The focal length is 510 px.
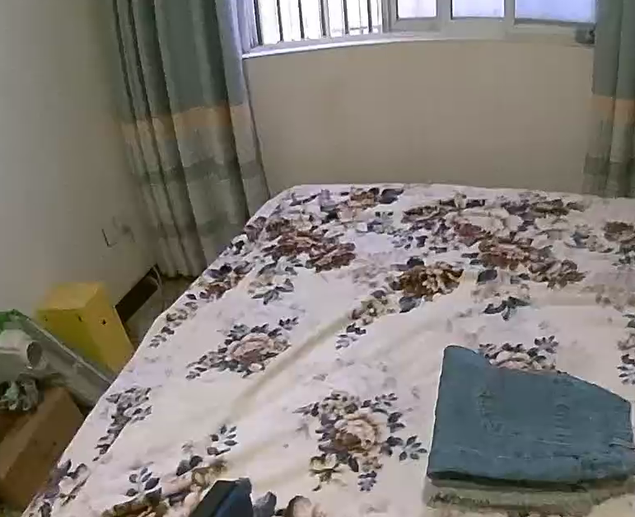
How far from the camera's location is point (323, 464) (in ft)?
2.47

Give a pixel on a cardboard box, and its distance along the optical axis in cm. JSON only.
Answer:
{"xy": [29, 444], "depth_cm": 129.1}

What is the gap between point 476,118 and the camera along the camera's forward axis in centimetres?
165.4

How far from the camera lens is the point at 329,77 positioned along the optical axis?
1781 mm

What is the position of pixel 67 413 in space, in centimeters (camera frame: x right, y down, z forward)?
(-84.8, 45.3, 145.9)

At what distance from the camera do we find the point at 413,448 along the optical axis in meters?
0.76

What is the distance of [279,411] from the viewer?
871 mm

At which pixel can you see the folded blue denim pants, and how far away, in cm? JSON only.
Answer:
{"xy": [531, 432], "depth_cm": 61.1}

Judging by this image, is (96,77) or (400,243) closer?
(400,243)

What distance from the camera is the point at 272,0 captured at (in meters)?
1.95

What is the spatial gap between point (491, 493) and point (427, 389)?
0.879ft

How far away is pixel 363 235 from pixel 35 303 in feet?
4.30

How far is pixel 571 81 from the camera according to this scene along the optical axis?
4.795 feet

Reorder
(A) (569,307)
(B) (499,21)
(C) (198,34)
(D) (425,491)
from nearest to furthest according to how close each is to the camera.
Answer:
1. (D) (425,491)
2. (A) (569,307)
3. (B) (499,21)
4. (C) (198,34)

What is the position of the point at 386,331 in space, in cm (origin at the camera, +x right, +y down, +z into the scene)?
(14.0, 14.9, 101.0)

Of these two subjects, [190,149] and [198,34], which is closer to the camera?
[198,34]

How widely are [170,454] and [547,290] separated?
849 mm

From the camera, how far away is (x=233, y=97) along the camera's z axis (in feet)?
6.15

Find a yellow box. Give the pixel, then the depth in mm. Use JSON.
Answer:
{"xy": [86, 321], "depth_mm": 1634}

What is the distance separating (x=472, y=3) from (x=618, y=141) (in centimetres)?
71.8
